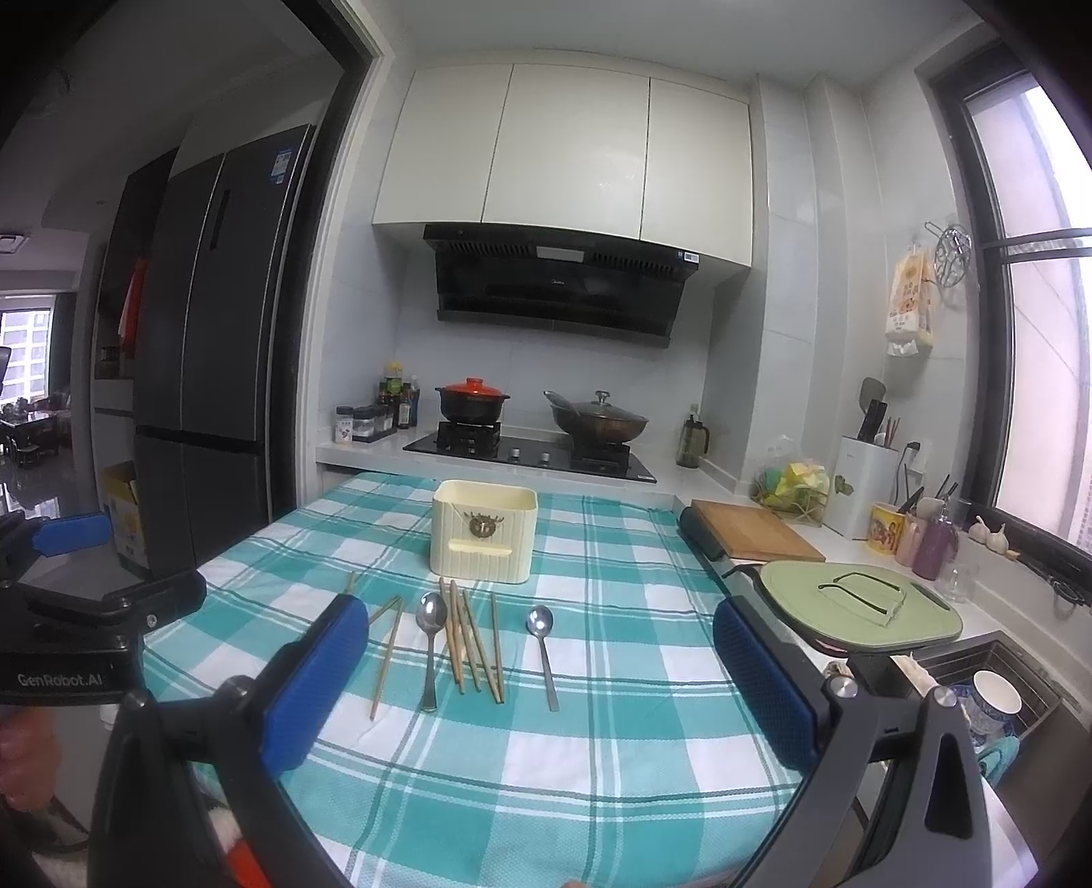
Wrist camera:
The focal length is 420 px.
> For a robot that picked up the green board at column 866, row 608, which way would it carry it to reach the smaller metal spoon at column 430, row 612, left or right in the frame?
left
> From the viewpoint of the camera, is the dark fridge at column 225, row 217 to the right or left of the wooden cutting board at column 749, row 531?
left
> In terms of the image's left and right, which way does the dark fridge at column 225, row 217 go to reach the larger metal spoon at column 540, row 621?
right
> Look at the dark fridge at column 225, row 217. Is the smaller metal spoon at column 430, row 612 closer to the camera than that, or farther?
closer
> Is the cream utensil holder at column 483, row 525 narrower than a width of 8 cm? (Y/N)
N
> The dark fridge at column 225, row 217 doesn't move. Which direction in the frame, up or down, does the smaller metal spoon at column 430, row 612 have to travel to reach it?
up
> Against the cream utensil holder at column 483, row 525, is the dark fridge at column 225, row 217 down or up in the picture?
up
> The cream utensil holder at column 483, row 525 is where the green board at column 866, row 608 has to end up. Which way does it move, left or right?
left
